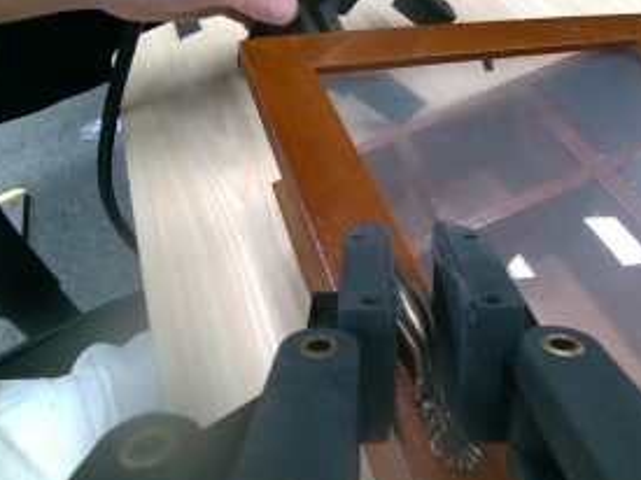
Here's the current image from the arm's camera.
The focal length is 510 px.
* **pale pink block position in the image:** Pale pink block not found
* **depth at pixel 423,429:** 4 inches
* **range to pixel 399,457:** 3 inches
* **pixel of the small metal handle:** 430,380
